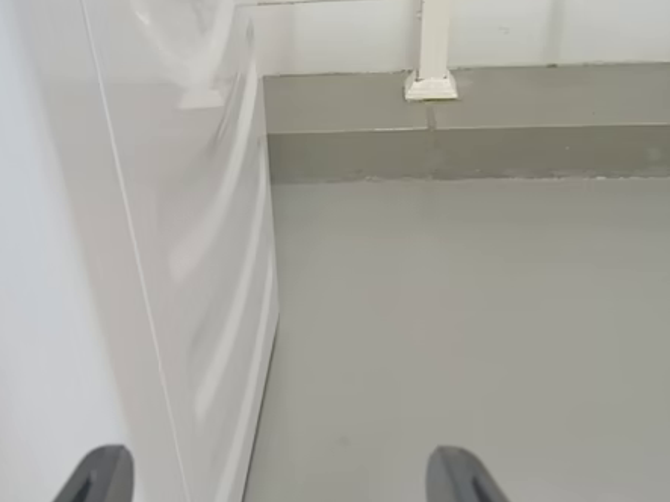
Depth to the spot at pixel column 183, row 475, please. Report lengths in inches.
Somewhere near 14.8 inches.
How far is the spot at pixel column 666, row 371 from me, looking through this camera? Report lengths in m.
0.695 metres or so.
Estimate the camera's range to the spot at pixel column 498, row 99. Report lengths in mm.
Depth: 1116 millimetres.
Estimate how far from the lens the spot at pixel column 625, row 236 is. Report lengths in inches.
About 36.0 inches from the camera.
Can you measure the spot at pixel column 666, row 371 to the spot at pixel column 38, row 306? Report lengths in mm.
Straight line: 601 millimetres.
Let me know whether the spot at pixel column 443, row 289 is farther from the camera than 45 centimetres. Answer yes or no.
Yes.
